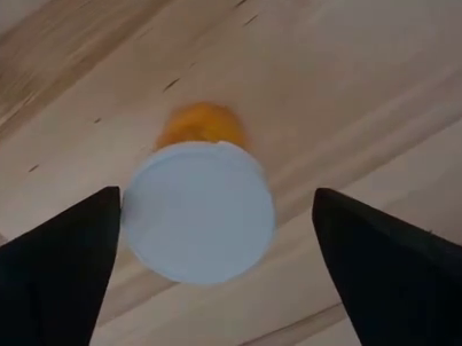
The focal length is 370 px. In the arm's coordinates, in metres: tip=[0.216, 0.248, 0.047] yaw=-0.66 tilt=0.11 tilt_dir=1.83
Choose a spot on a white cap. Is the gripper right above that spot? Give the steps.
White cap: pixel (200, 210)
Spot straight below the gripper: (224, 207)
Gap right in the picture ≈ -0.006 m
Gap up in the picture ≈ 0.003 m
Picture right, in the arm's axes = (cos(yaw), sin(yaw)) = (cos(-0.66), sin(-0.66)) = (0.790, -0.613)
Picture up, in the arm's axes = (-sin(yaw), cos(yaw)) = (0.613, 0.790)
Move = gap right × picture right + gap up × picture up = -0.006 × (0.790, -0.613) + 0.003 × (0.613, 0.790) = (-0.003, 0.006) m
New position = tip + move = (0.216, 0.248) + (-0.003, 0.006) = (0.213, 0.254) m
Distance to move = √((-0.003)² + 0.006²) = 0.007 m
Lined up (within 0.02 m)? 0.007 < 0.02, so yes
